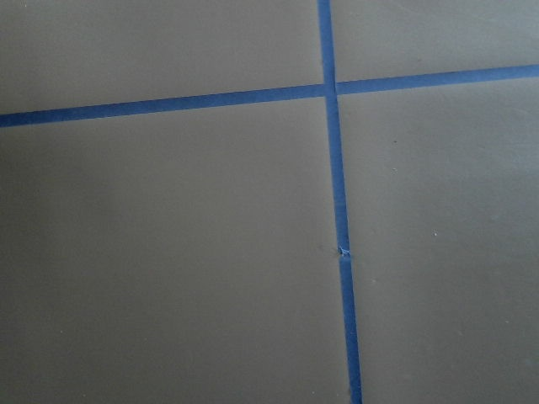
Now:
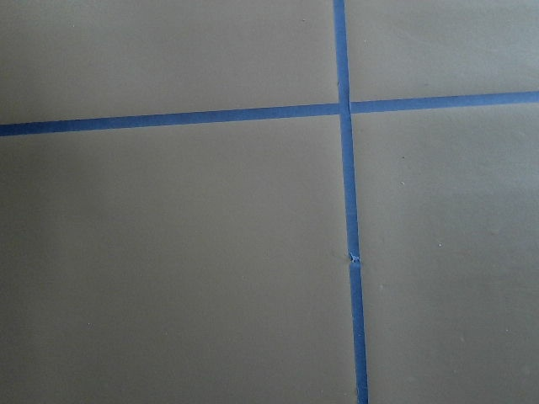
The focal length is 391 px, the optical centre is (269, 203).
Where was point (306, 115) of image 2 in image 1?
[288, 98]
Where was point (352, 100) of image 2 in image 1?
[338, 80]
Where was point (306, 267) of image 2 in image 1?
[293, 263]
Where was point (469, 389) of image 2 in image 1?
[468, 384]
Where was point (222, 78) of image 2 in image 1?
[194, 59]
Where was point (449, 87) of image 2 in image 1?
[444, 63]
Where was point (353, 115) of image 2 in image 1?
[339, 97]
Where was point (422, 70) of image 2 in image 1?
[414, 44]
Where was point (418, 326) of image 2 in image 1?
[413, 321]
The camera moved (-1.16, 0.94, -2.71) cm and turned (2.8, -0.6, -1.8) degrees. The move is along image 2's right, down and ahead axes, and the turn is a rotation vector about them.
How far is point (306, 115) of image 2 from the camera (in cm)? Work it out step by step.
In image 1: (288, 98)
Lens distortion: small
Without the rotation = (288, 98) rotated by (-2.8, 0.6, 1.8) degrees = (295, 119)
Parallax in x = 295 - 306 = -11 px
Pixels from centre = 295 - 269 = 26 px
Depth = (focal length * move right - pixels from centre * move ahead) / parallax = (391 * (-1.16) - 26 * (-2.71)) / (-11) = (-453.56 - (-70.46)) / (-11) = -383.1 / (-11) = 34.8 cm
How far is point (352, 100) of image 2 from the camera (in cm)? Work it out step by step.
In image 1: (338, 80)
Lens distortion: small
Without the rotation = (338, 80) rotated by (-2.8, 0.6, 1.8) degrees = (345, 103)
Parallax in x = 345 - 352 = -7 px, too small to triangulate
Depth by eye ≈ 34.7 cm
